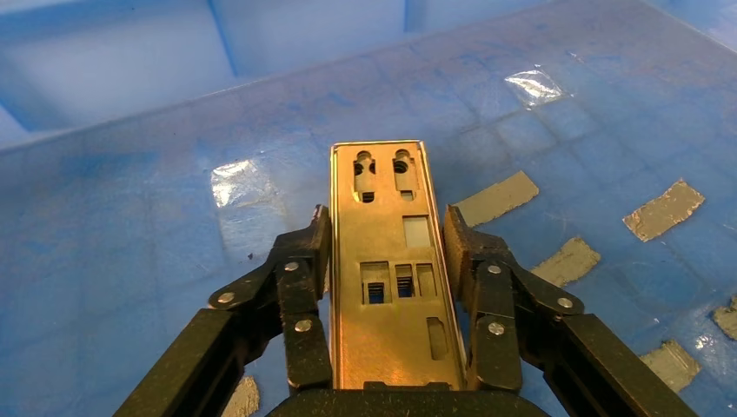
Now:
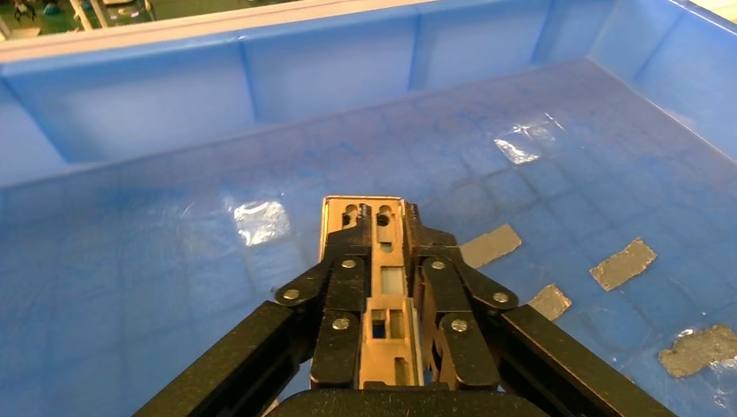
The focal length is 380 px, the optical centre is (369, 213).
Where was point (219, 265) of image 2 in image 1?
[190, 232]
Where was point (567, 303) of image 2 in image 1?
[596, 258]
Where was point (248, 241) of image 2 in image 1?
[224, 205]
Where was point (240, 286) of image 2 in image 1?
[213, 254]
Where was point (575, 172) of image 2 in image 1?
[601, 110]
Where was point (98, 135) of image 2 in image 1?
[56, 96]
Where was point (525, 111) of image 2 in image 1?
[540, 47]
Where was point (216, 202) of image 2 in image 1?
[190, 165]
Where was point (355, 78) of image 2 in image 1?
[341, 19]
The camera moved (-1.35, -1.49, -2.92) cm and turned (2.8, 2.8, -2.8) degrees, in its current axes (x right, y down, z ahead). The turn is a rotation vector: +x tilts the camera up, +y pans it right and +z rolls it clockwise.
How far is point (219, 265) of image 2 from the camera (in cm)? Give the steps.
Same point in image 1: (190, 232)
Lens distortion: small
With the camera's turn undone = (190, 232) rotated by (-2.8, -2.8, 2.8) degrees = (165, 242)
Parallax in x = 165 - 219 = -54 px
Pixels from centre = 165 - 369 = -204 px
Depth = (focal length * move right - pixels from centre * move ahead) / parallax = (380 * (-1.35) - (-204) * (-2.92)) / (-54) = (-513 - 595.68) / (-54) = -1108.68 / (-54) = 20.5 cm
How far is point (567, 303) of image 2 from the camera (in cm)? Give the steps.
Same point in image 1: (596, 258)
Lens distortion: small
With the camera's turn undone = (596, 258) rotated by (-2.8, -2.8, 2.8) degrees = (570, 286)
Parallax in y = 286 - 303 = -17 px
Pixels from centre = 286 - 213 = 73 px
Depth = (focal length * move down - pixels from centre * move ahead) / parallax = (380 * (-1.49) - 73 * (-2.92)) / (-17) = (-566.2 - (-213.16)) / (-17) = -353.04 / (-17) = 20.8 cm
